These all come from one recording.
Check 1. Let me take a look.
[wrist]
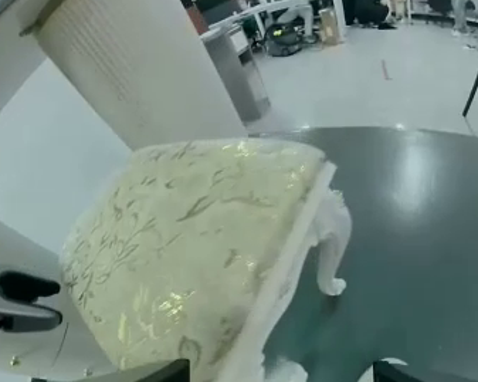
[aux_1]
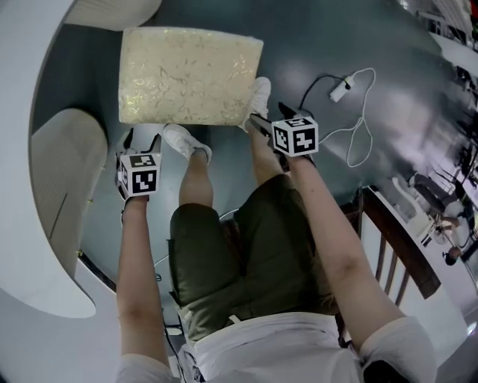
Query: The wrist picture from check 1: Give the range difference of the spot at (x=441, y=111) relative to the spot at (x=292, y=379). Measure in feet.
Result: 2.9
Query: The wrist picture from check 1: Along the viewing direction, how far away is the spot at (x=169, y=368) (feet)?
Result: 0.2
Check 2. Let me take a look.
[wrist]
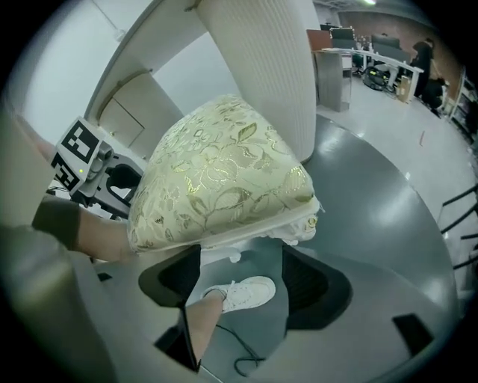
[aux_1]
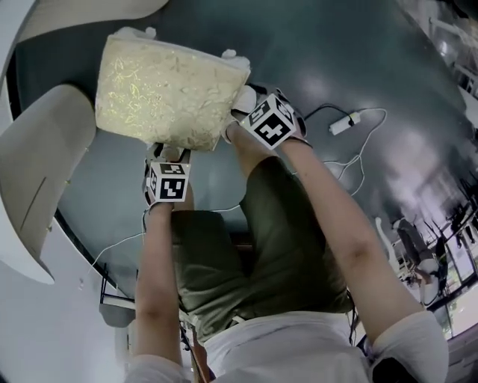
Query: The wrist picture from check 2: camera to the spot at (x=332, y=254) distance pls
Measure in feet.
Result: 1.0
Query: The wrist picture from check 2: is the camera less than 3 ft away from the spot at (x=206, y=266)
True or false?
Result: true
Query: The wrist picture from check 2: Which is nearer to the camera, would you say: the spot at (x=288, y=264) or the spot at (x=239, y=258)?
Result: spot at (x=288, y=264)
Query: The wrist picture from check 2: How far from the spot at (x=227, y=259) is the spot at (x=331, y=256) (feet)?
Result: 1.3
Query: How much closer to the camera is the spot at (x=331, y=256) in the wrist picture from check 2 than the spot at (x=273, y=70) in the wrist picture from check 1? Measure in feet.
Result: 7.8
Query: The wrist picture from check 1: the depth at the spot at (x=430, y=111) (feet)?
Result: 4.1
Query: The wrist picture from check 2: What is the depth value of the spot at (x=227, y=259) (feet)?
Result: 1.4
